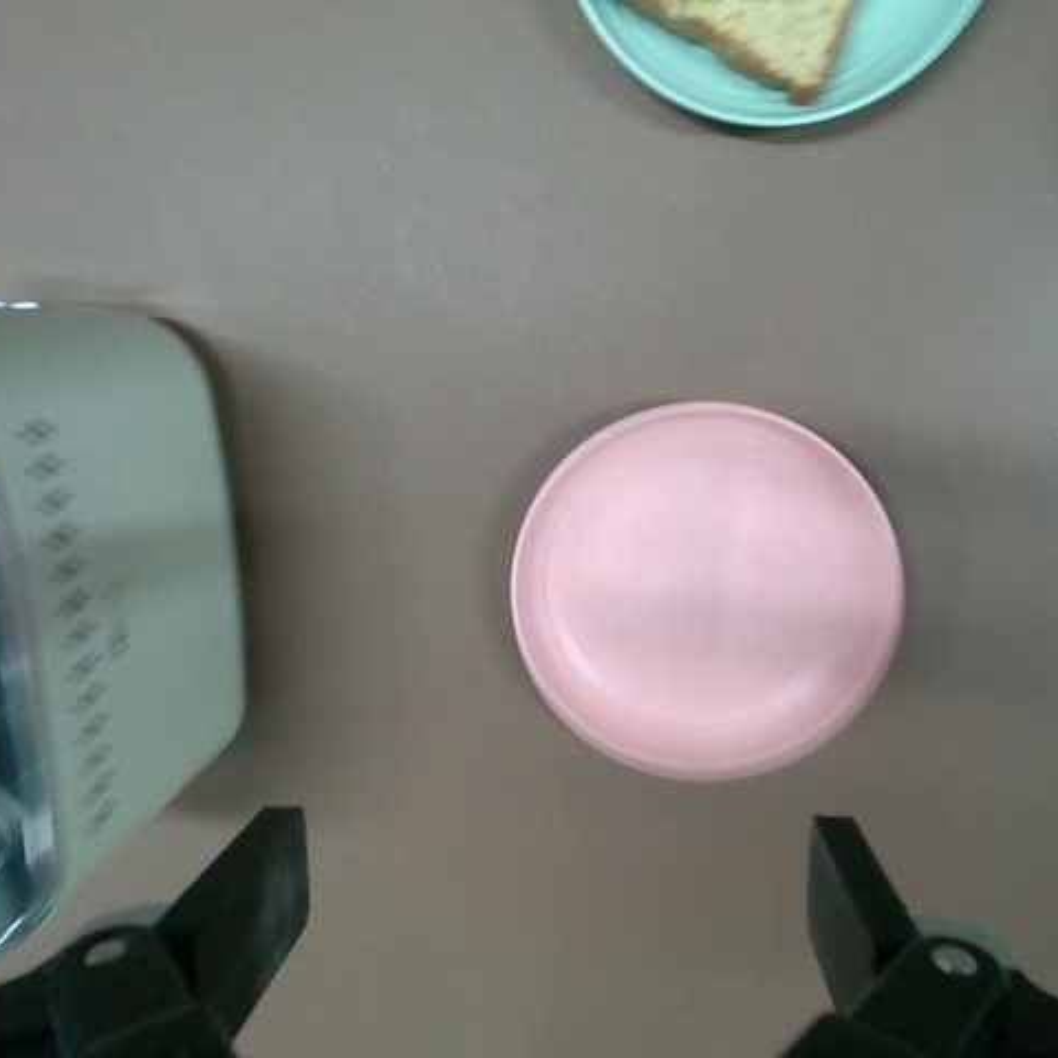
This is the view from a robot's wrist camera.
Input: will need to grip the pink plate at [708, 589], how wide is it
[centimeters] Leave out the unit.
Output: 20.3
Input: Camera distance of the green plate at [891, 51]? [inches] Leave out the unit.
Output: 15.3
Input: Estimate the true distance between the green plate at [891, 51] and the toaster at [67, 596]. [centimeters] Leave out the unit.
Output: 42.2
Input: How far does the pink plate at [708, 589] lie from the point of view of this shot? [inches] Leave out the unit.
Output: 18.1
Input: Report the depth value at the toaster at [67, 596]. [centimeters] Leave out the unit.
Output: 32.6
